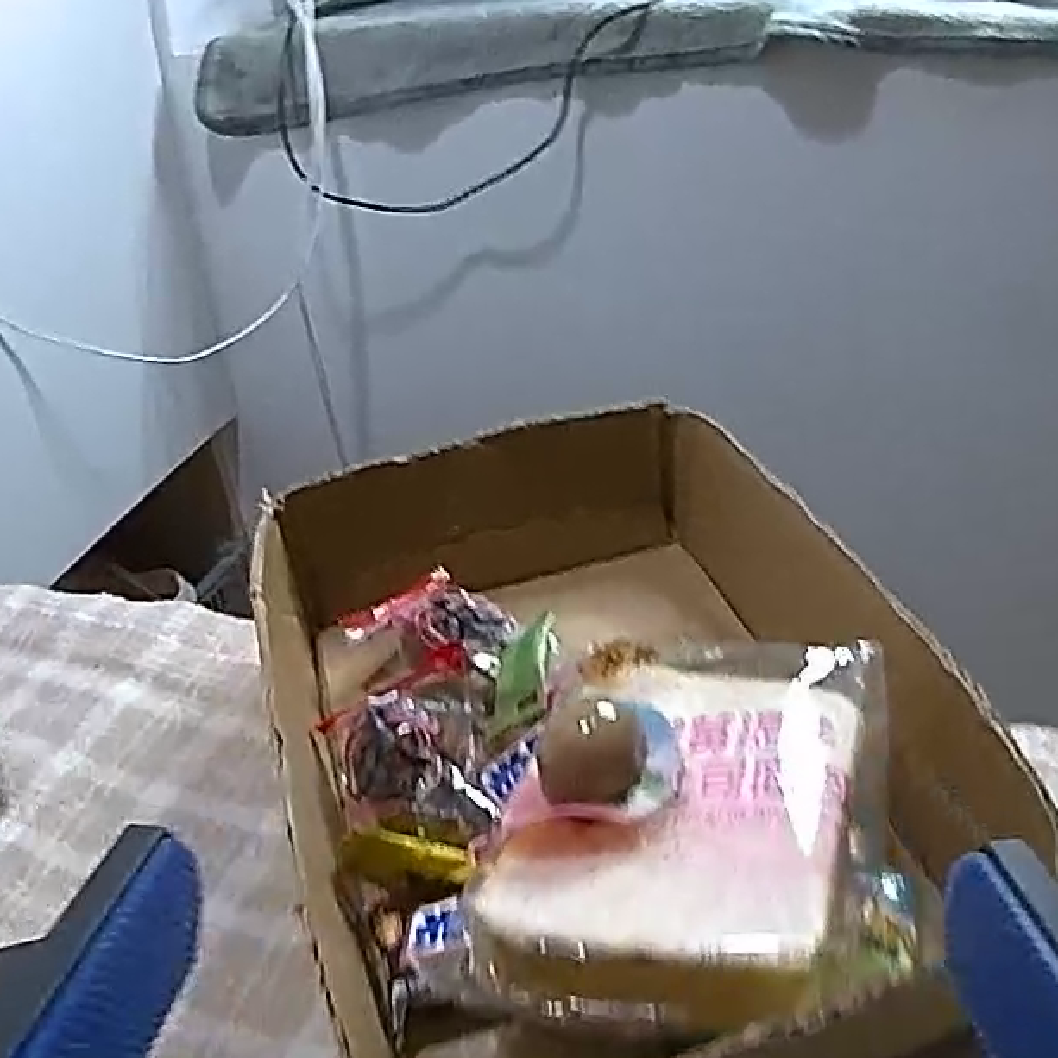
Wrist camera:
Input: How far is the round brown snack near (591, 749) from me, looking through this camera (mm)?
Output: I'd say 247 mm.
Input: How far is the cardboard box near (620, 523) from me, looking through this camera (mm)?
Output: I'd say 426 mm.
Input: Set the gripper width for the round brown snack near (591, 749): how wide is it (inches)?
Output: Probably around 1.0 in.
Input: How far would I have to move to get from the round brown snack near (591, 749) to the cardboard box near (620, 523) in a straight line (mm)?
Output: They're about 189 mm apart.
